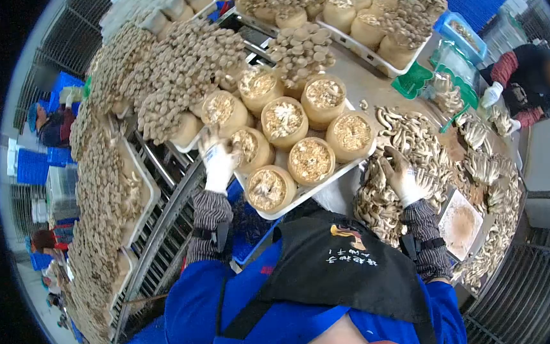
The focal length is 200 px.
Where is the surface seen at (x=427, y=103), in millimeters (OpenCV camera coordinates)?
(639, -295, 607)

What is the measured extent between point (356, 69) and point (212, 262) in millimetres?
842

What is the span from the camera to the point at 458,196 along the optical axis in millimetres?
474

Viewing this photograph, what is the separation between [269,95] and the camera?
21.32 inches

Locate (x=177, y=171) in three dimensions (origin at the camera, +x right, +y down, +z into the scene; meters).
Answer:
(-0.790, -0.002, 1.444)

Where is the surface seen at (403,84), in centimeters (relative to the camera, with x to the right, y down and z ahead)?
(52.1, -36.4, 62.2)

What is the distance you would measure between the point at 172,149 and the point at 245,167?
1.623 feet

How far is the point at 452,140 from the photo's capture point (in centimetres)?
57.3

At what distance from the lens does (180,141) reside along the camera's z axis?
666mm

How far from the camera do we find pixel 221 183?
1.516ft

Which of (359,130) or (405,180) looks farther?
(359,130)

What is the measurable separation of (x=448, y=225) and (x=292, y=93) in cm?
72.3

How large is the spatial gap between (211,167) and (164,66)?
1.522 feet

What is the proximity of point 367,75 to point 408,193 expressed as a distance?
0.54 meters

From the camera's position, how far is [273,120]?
0.54 meters

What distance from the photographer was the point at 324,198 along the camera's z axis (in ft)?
2.17

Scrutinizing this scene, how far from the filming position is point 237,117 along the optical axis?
0.57m

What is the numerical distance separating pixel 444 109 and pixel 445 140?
0.14 m

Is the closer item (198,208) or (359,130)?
(198,208)

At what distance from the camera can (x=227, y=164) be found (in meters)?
0.47
